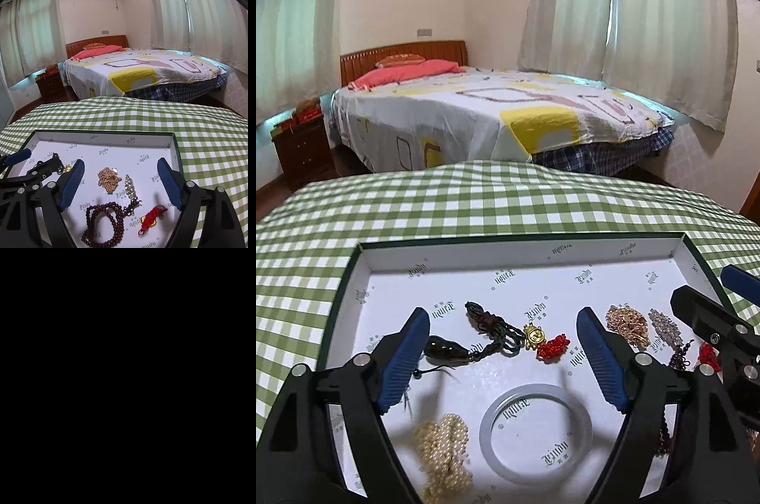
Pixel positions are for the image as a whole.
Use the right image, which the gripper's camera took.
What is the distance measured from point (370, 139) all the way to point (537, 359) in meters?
1.087

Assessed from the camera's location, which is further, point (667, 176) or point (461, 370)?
point (667, 176)

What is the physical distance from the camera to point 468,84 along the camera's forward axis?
68.8cm

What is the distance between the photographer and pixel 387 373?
6.8 centimetres

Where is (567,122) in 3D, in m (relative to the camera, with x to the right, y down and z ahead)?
(0.128, -0.275, 0.442)

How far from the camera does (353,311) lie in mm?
156

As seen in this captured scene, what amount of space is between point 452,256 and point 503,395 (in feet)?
0.382

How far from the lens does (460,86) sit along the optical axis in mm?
643

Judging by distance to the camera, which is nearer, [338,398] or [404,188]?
[338,398]

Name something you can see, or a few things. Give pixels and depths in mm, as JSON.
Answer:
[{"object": "green-and-white checked cloth", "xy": [464, 202], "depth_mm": 277}, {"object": "bed", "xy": [503, 112], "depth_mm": 371}]

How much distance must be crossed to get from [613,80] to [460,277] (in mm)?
1729

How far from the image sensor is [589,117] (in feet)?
1.660

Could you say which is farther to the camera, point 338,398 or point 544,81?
point 544,81

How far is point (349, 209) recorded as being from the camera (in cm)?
25.7

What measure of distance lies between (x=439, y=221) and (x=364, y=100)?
1040 mm

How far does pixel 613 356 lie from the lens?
0.077 meters

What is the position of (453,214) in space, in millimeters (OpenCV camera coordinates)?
(-61, -42, 263)

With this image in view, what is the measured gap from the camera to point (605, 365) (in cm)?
8.0
